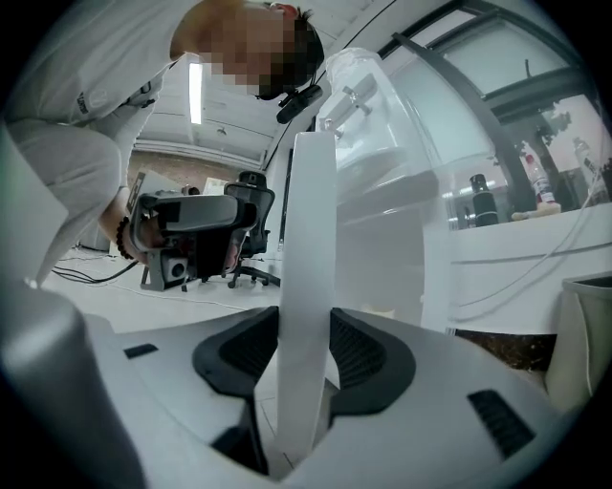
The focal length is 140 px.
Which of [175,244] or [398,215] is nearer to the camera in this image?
[175,244]

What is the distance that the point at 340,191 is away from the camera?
0.905 feet

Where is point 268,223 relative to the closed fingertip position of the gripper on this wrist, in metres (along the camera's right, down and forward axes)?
(-0.658, -0.319, 2.273)

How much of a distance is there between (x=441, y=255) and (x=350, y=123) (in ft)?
1.295

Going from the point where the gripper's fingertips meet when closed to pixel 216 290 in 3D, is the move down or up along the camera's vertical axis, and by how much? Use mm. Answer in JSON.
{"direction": "down", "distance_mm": 355}

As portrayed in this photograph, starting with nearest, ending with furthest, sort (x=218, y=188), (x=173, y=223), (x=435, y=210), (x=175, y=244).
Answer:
1. (x=173, y=223)
2. (x=175, y=244)
3. (x=435, y=210)
4. (x=218, y=188)

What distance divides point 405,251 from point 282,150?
3.131m

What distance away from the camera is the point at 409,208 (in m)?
0.196

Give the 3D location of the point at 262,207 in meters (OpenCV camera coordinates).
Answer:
(-0.461, -0.318, 1.419)

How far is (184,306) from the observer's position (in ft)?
1.806

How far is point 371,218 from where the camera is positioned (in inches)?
9.96

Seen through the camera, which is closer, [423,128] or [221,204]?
[221,204]

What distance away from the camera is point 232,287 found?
1123mm

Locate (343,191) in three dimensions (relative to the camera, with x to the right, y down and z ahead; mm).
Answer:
(71, -93, 272)

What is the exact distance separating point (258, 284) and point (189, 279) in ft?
4.913

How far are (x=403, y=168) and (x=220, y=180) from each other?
136.01 inches

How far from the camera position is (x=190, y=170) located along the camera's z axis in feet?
8.556

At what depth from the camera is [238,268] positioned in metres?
1.350

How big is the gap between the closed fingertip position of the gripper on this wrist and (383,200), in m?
0.208

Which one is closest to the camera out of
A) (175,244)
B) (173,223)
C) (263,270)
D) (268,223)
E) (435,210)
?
(173,223)

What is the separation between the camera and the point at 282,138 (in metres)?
2.470

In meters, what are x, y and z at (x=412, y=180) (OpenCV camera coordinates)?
(0.147, -0.083, 0.168)

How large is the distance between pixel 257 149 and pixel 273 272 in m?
3.001

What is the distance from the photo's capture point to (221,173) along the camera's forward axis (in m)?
2.975

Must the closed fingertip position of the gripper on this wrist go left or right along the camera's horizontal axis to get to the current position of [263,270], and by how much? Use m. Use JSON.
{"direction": "left", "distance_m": 0.659}

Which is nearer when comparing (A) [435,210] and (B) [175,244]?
(B) [175,244]

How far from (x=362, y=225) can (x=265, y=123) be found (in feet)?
10.453
